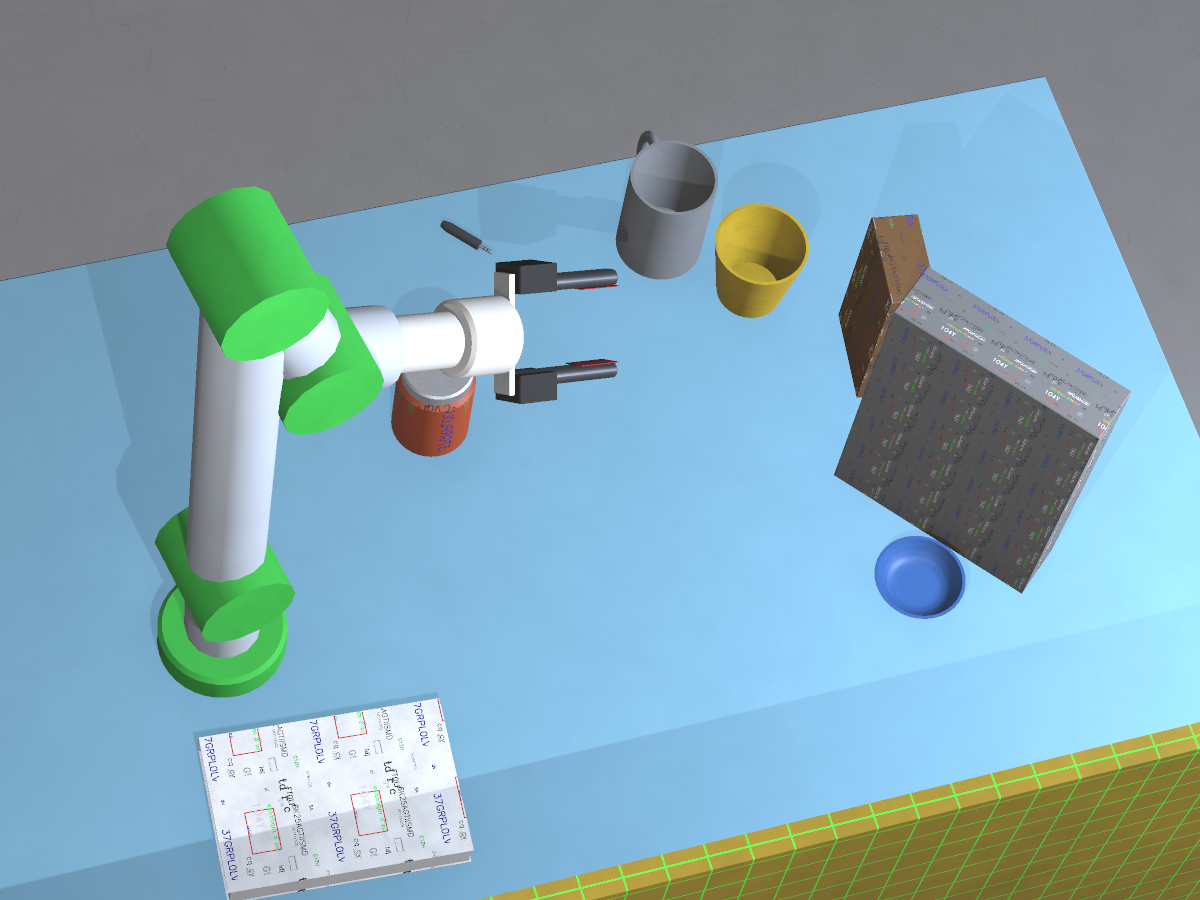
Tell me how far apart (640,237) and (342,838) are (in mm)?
652

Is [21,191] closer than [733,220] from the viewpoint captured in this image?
No

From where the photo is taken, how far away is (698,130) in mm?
4094

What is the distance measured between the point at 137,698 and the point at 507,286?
1.710 ft

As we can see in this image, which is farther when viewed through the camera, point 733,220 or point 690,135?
point 690,135

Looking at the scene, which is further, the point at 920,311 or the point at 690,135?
the point at 690,135

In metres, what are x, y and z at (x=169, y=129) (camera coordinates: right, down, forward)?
(-0.501, -0.373, 4.010)

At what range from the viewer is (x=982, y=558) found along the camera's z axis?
10.296 feet

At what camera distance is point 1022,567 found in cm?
311.0

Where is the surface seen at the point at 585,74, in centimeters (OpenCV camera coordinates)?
(-1.7, -44.8, 411.4)

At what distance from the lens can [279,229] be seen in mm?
2481

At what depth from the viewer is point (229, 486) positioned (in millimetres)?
2712

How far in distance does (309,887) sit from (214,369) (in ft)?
1.856

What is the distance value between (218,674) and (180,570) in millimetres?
137

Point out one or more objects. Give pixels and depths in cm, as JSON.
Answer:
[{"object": "bowl", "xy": [920, 577], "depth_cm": 313.7}, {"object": "cup", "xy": [757, 258], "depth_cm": 327.2}]

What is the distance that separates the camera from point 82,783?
295.4 centimetres

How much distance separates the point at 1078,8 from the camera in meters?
4.245

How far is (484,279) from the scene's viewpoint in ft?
10.630
